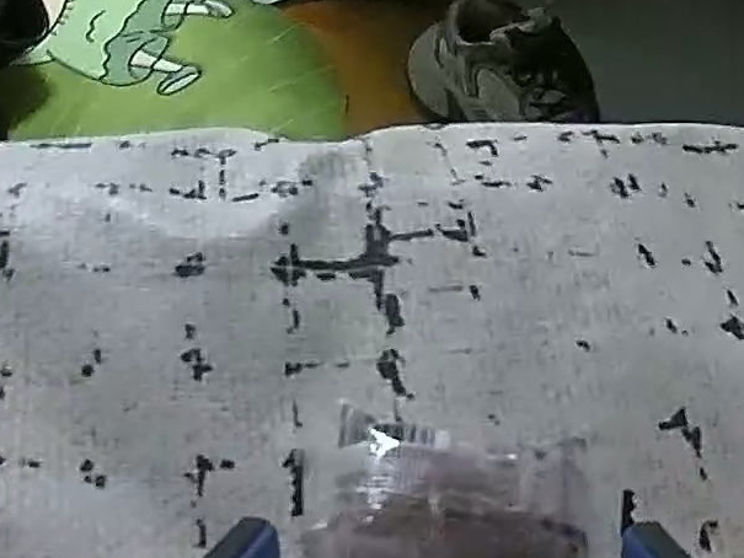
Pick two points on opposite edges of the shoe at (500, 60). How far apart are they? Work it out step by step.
True size ≈ 17.4 cm
Opposite edges: (407, 60), (584, 60)
Size in the image = 584 − 407 = 177 px
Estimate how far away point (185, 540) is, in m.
0.15
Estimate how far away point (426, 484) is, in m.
0.15
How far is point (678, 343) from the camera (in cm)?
18.9
